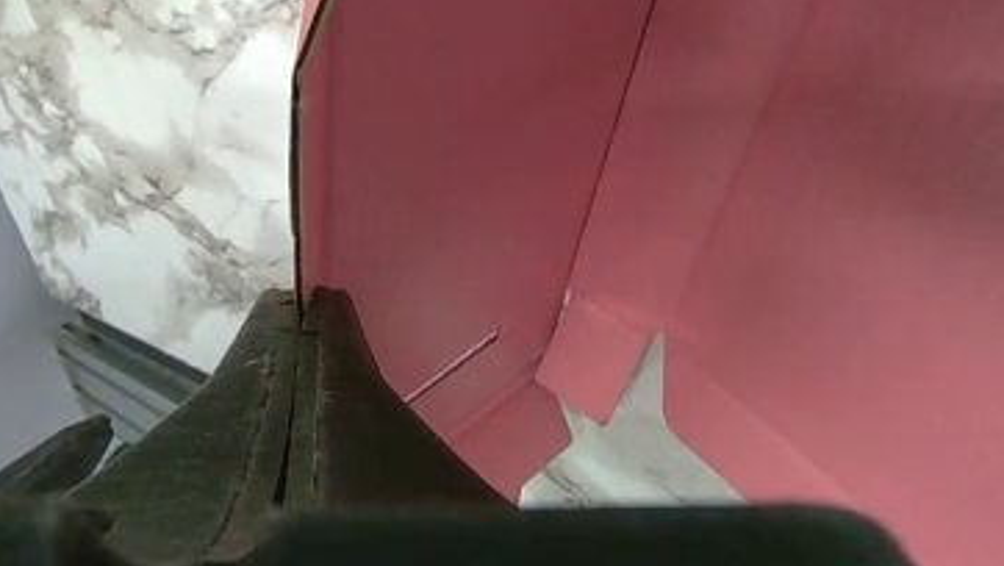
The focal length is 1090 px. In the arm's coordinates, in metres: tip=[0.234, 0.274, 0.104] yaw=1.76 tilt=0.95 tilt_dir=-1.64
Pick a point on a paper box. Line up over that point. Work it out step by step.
Paper box: pixel (769, 84)
Where the gripper would land: (710, 99)
Gap right in the image ≈ 0.010 m
Gap up in the image ≈ 0.007 m
Image right, in the arm's axes = (cos(yaw), sin(yaw)) = (cos(1.76), sin(1.76)) = (-0.188, 0.982)
Image up, in the arm's axes = (-sin(yaw), cos(yaw)) = (-0.982, -0.188)
Move = gap right × image right + gap up × image up = 0.010 × (-0.188, 0.982) + 0.007 × (-0.982, -0.188) = (-0.009, 0.009) m
New position = tip + move = (0.234, 0.274) + (-0.009, 0.009) = (0.225, 0.283) m
Length of the move = √((-0.009)² + 0.009²) = 0.013 m
Lined up to begin with (within 0.02 m)? 0.013 < 0.02, so yes
